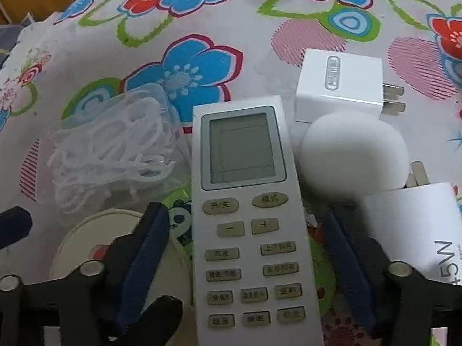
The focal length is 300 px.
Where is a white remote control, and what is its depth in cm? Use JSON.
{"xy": [254, 288], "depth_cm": 9.4}
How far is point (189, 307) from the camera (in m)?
0.10
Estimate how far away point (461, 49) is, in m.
0.19
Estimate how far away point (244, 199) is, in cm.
11.5
